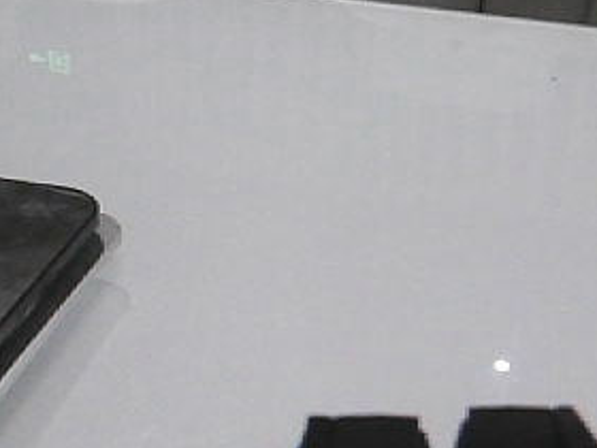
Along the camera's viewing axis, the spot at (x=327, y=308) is 47.0 centimetres out.
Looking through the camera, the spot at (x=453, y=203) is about 56.4 centimetres away.
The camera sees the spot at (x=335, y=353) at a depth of 44.1 centimetres.
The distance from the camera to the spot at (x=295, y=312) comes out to 46.7 centimetres.
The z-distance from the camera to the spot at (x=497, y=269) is 50.5 centimetres.
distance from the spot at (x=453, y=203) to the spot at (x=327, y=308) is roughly 12.8 centimetres
